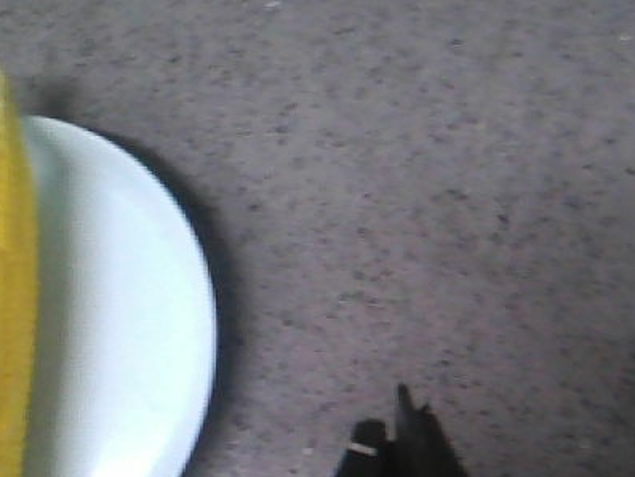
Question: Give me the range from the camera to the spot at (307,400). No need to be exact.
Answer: 29 cm

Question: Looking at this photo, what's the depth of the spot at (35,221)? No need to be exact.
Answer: 32 cm

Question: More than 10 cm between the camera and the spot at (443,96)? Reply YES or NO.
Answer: YES

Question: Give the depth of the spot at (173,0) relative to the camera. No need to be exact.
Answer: 33 cm

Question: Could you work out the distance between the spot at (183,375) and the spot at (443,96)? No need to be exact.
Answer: 14 cm

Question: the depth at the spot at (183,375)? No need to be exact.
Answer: 29 cm

